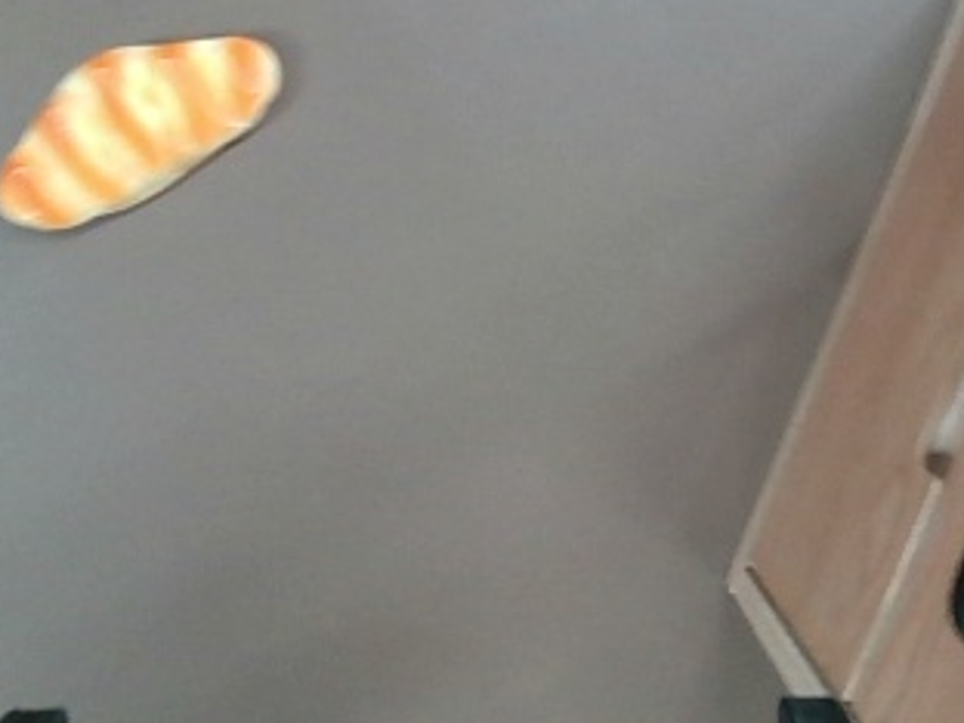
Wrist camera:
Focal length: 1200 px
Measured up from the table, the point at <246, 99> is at 2.2 cm.
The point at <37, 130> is 2.8 cm above the table.
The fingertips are 40.8 cm off the table.
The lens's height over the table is 56.4 cm.
